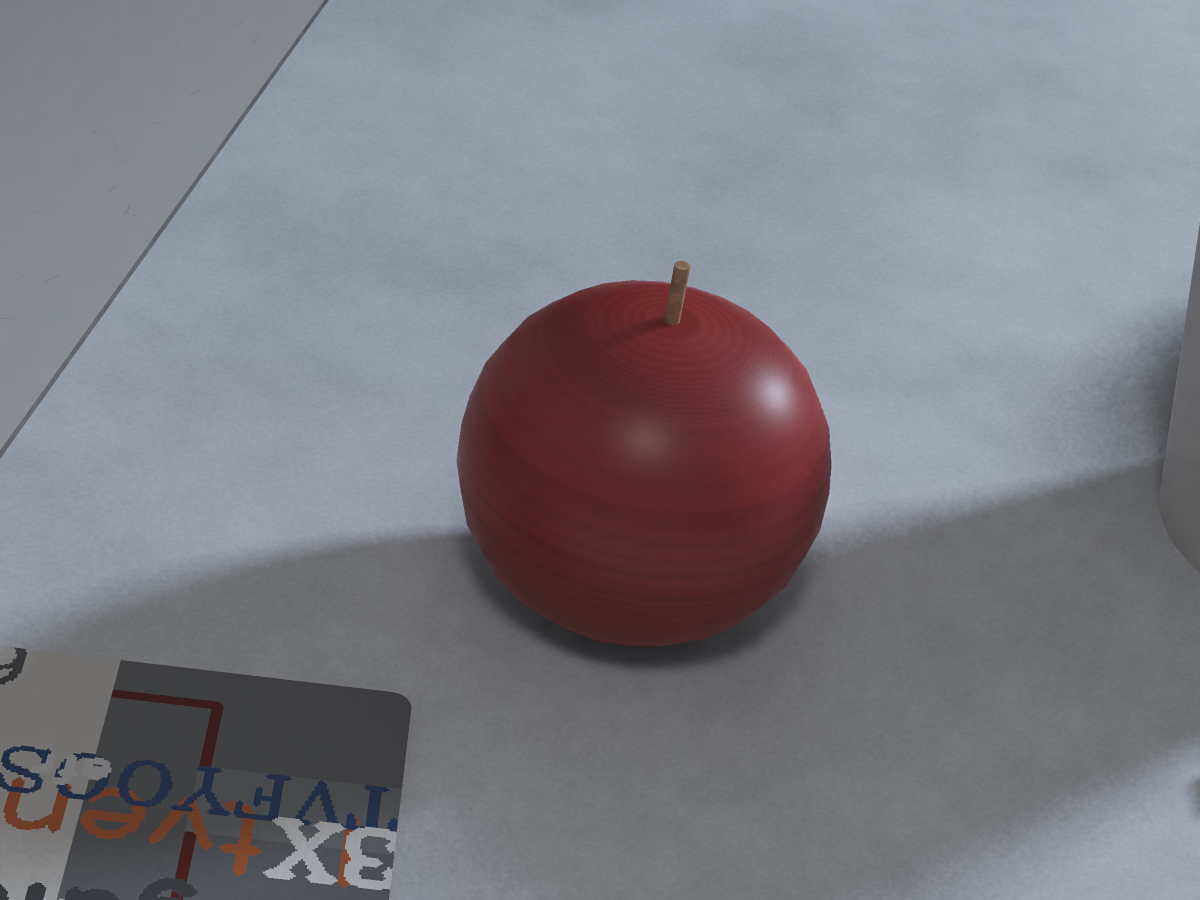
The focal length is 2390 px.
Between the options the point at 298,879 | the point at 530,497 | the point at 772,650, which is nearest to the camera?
the point at 298,879

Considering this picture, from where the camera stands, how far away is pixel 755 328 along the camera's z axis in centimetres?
37.8

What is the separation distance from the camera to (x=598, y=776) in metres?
0.37

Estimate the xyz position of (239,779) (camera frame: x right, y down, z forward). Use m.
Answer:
(-0.053, 0.049, 0.355)

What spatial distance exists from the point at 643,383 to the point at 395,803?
73 millimetres

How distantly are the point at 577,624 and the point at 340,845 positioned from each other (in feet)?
0.17

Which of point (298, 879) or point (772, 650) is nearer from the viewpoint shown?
point (298, 879)

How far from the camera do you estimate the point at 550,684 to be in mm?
383

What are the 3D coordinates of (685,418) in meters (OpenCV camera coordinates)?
(0.013, -0.005, 0.359)

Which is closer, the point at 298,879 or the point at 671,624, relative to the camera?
the point at 298,879

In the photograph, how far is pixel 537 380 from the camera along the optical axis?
1.201 ft

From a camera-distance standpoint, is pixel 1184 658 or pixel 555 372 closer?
pixel 555 372

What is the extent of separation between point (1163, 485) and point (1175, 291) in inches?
3.25

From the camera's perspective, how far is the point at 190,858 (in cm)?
34.1

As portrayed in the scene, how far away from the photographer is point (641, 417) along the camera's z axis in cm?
35.8

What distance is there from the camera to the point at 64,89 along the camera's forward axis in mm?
1775

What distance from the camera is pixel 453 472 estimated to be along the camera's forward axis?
1.390 ft

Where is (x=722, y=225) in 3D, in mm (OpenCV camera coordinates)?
(26, -47, 506)

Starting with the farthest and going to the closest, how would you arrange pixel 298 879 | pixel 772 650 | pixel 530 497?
pixel 772 650 > pixel 530 497 > pixel 298 879

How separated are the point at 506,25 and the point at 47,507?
0.21 meters

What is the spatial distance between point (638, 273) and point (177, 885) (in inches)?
7.49

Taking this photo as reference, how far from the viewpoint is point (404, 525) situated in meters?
0.41

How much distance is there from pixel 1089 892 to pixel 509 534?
103 millimetres
